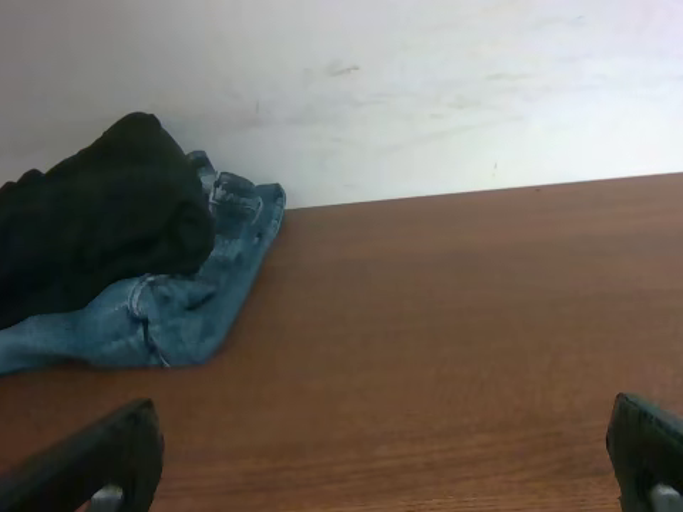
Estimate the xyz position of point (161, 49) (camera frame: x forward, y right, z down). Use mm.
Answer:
(555, -206, -239)

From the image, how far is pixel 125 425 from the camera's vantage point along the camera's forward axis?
0.087 meters

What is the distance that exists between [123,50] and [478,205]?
1.509ft

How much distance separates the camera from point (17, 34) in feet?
1.839

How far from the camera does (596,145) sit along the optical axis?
57.1cm

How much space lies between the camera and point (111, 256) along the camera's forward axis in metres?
0.403

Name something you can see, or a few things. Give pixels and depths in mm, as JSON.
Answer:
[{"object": "jeans", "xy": [145, 313], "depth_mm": 355}, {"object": "black garment", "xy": [74, 233], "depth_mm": 404}]

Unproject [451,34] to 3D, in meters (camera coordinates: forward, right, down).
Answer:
(0.520, 0.127, -0.255)

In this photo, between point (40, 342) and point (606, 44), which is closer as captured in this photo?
point (40, 342)

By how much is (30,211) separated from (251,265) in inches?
7.46

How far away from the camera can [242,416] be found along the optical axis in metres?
0.331

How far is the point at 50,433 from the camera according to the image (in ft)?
1.135

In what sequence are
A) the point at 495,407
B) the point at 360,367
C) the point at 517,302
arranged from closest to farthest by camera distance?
the point at 495,407
the point at 360,367
the point at 517,302

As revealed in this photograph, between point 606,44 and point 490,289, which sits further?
point 606,44

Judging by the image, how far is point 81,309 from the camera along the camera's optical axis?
1.275 ft

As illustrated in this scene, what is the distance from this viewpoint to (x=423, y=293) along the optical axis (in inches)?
16.77

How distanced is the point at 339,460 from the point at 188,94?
0.471 meters

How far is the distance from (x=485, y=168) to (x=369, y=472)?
441 millimetres
